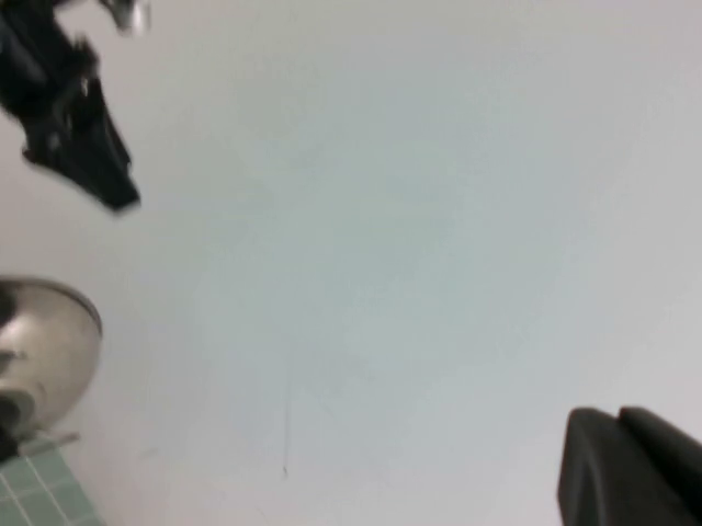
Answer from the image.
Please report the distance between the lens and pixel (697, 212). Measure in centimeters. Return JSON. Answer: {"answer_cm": 46.8}
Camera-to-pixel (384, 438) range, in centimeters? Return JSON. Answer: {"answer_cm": 60.2}
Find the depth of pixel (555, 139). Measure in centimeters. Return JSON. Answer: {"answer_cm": 49.7}
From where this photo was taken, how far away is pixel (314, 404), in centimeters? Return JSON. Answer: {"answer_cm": 62.6}
